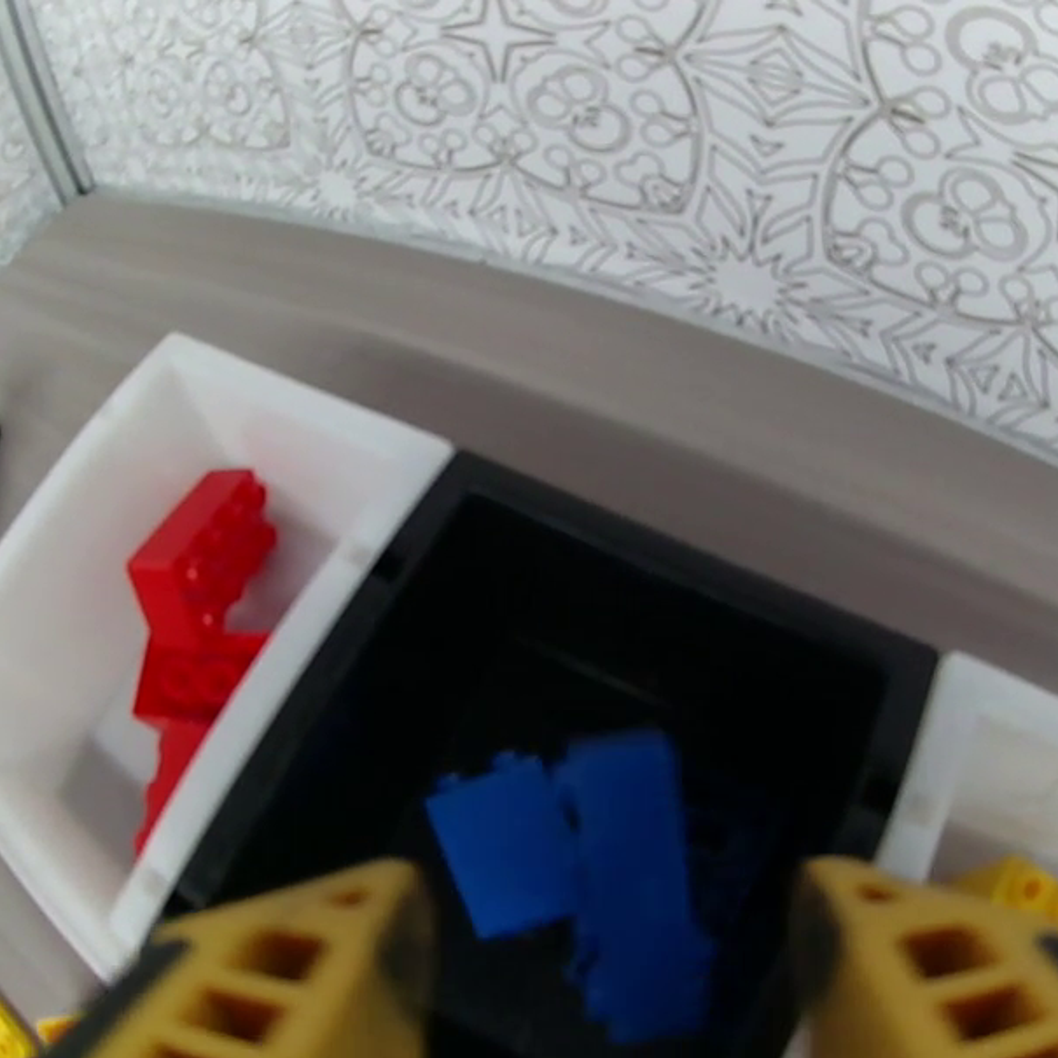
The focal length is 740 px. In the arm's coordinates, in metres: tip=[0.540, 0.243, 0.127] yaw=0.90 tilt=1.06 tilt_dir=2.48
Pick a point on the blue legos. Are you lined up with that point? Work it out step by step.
Blue legos: pixel (583, 859)
Spot straight below the gripper: (635, 928)
Error right in the picture ≈ -0.012 m
Error up in the picture ≈ 0.017 m
Picture right, in the arm's axes = (cos(yaw), sin(yaw)) = (cos(0.90), sin(0.90)) = (0.622, 0.783)
Picture up, in the arm's axes = (-sin(yaw), cos(yaw)) = (-0.783, 0.622)
Move = error right × picture right + error up × picture up = -0.012 × (0.622, 0.783) + 0.017 × (-0.783, 0.622) = (-0.021, 0.001) m
Goal = tip + move = (0.540, 0.243) + (-0.021, 0.001) = (0.519, 0.244) m
Distance to move = √((-0.021)² + 0.001²) = 0.021 m
Lined up (within 0.02 m)? 0.021 ≥ 0.02, so no
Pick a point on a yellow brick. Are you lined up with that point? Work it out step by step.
Yellow brick: pixel (1025, 889)
Spot straight below the gripper: (635, 928)
Error right in the picture ≈ 0.102 m
Error up in the picture ≈ -0.003 m
Picture right, in the arm's axes = (cos(yaw), sin(yaw)) = (cos(0.90), sin(0.90)) = (0.622, 0.783)
Picture up, in the arm's axes = (-sin(yaw), cos(yaw)) = (-0.783, 0.622)
Move = error right × picture right + error up × picture up = 0.102 × (0.622, 0.783) + (-0.003) × (-0.783, 0.622) = (0.066, 0.078) m
Goal = tip + move = (0.540, 0.243) + (0.066, 0.078) = (0.606, 0.321) m
Distance to move = √(0.066² + 0.078²) = 0.102 m
Lined up (within 0.02 m)? 0.102 ≥ 0.02, so no
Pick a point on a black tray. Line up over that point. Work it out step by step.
Black tray: pixel (679, 556)
Spot straight below the gripper: (635, 928)
Error right in the picture ≈ 0.011 m
Error up in the picture ≈ 0.074 m
Picture right, in the arm's axes = (cos(yaw), sin(yaw)) = (cos(0.90), sin(0.90)) = (0.622, 0.783)
Picture up, in the arm's axes = (-sin(yaw), cos(yaw)) = (-0.783, 0.622)
Move = error right × picture right + error up × picture up = 0.011 × (0.622, 0.783) + 0.074 × (-0.783, 0.622) = (-0.051, 0.055) m
Goal = tip + move = (0.540, 0.243) + (-0.051, 0.055) = (0.489, 0.298) m
Distance to move = √((-0.051)² + 0.055²) = 0.075 m
Already lined up (within 0.02 m)? 0.075 ≥ 0.02, so no
